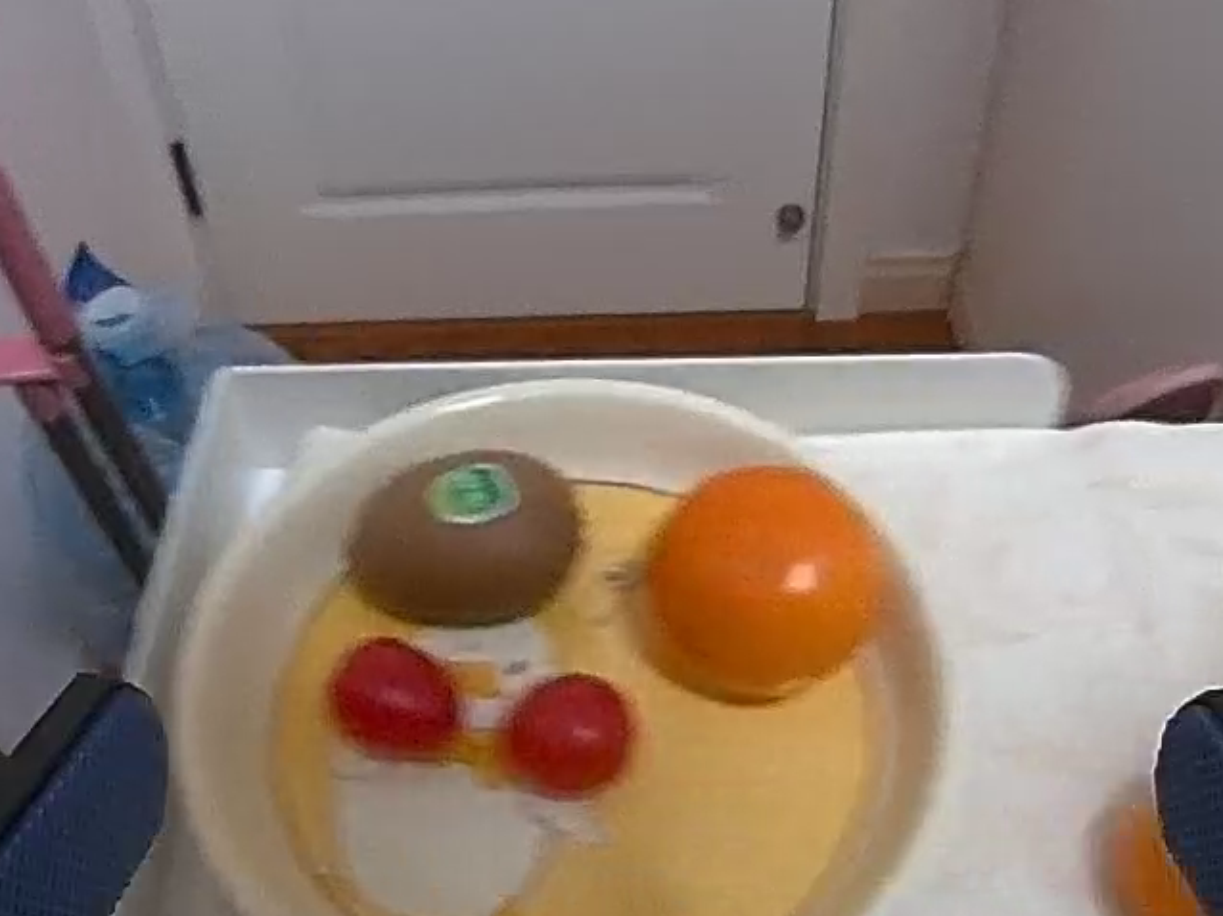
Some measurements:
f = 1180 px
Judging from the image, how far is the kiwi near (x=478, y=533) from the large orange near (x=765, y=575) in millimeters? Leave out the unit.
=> 75
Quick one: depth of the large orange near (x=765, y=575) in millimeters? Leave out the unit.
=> 281
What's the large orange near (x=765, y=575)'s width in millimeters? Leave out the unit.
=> 59
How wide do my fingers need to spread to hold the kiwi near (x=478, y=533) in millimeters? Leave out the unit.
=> 62
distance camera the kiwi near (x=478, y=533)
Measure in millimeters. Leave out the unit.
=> 300
